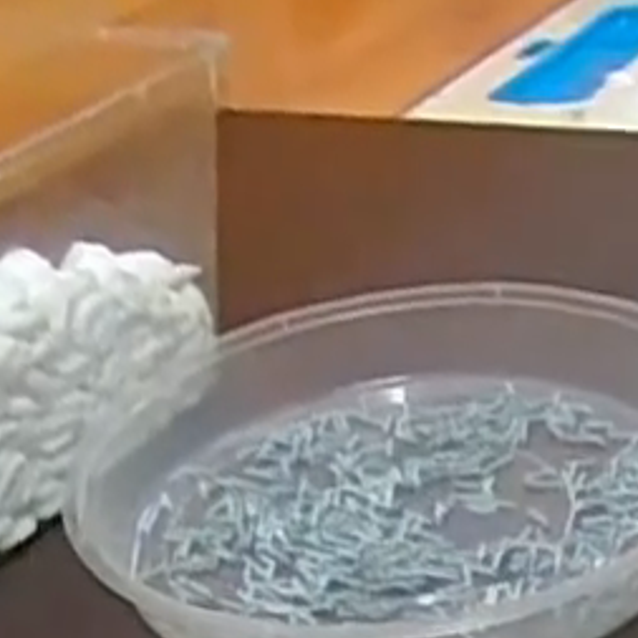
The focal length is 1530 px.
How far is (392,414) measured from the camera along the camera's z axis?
0.610 metres

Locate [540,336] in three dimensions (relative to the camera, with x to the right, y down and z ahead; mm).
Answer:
(89, 7, 614)

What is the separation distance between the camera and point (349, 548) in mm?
528

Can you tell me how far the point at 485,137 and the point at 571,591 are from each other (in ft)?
1.679

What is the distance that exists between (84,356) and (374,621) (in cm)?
16.2

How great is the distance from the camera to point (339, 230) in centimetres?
103.9

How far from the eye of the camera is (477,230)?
1012mm

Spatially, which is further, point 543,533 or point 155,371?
point 155,371

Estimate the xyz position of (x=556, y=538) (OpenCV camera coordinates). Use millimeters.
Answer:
(80, 74, 510)

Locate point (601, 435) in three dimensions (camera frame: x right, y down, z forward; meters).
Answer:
(0.107, 0.044, 0.573)

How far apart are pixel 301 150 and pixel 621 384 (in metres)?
0.453

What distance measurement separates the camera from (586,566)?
1.599ft

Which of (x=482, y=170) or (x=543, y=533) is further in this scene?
(x=482, y=170)

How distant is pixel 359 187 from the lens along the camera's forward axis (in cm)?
100.9

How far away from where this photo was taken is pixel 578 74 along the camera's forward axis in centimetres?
146.4

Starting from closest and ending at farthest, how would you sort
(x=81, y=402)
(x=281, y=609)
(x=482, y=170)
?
(x=281, y=609)
(x=81, y=402)
(x=482, y=170)

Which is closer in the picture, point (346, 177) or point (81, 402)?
point (81, 402)

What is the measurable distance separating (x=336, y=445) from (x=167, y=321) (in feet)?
0.273

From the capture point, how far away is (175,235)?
0.699 m

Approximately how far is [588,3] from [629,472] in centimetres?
120.0

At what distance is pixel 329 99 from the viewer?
1.791m

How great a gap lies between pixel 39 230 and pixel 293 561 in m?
0.261

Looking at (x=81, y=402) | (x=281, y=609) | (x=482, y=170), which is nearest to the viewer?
(x=281, y=609)
